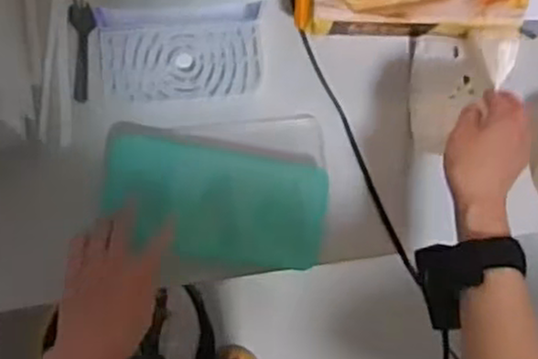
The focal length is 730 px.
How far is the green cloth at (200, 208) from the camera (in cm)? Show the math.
Edge pixels: (103, 183), (325, 227)
Real span ≈ 21.6 cm
Apparent span = sqrt((325 - 103)^2 + (227 - 183)^2) = 226 px
Distance from the camera = focal length * real span / apparent span = 730 * 21.6 / 226 = 69.8 cm
